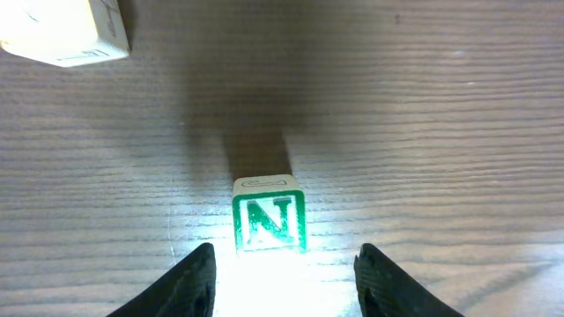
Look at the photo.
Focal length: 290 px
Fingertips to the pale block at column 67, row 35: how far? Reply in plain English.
Straight-line range from the fingertips to the pale block at column 67, row 35: 105 mm.

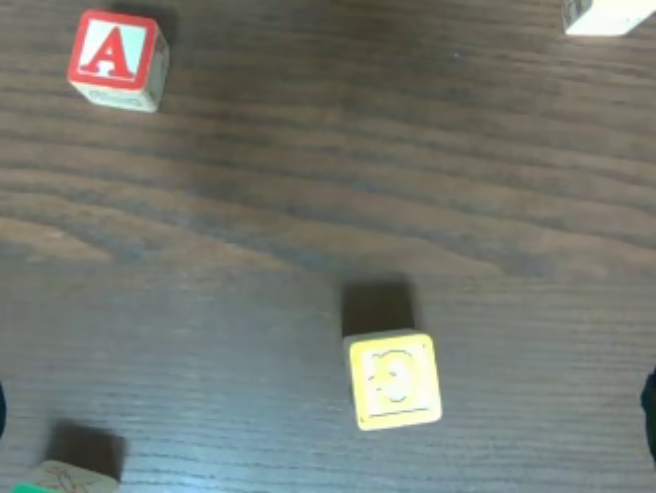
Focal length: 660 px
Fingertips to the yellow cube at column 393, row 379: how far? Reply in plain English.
Straight-line range from the fingertips to the yellow cube at column 393, row 379: 146 mm.

